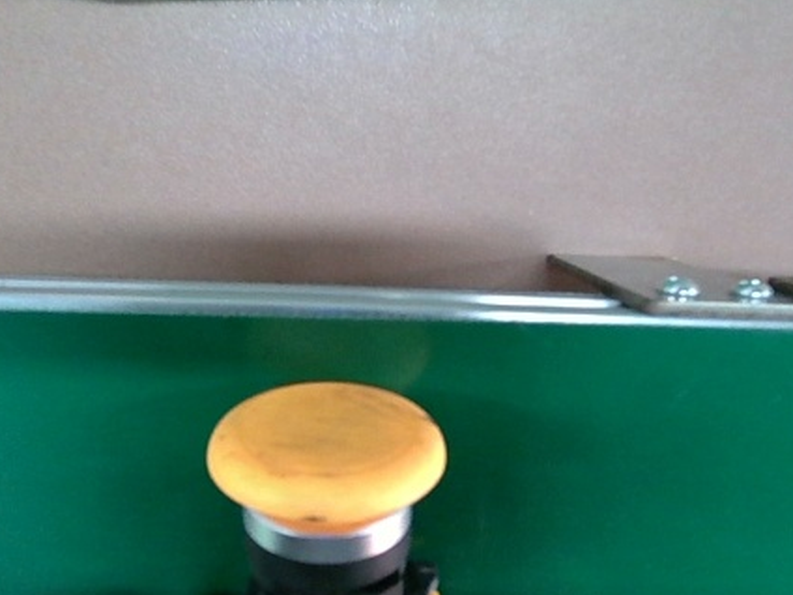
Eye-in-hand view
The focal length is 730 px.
To slide the green tray @ (x=691, y=526) away from the centre of the photo, which side of it should I push, left or right? left
Which side edge of the image is the green tray @ (x=691, y=526) not close to, left or right? left
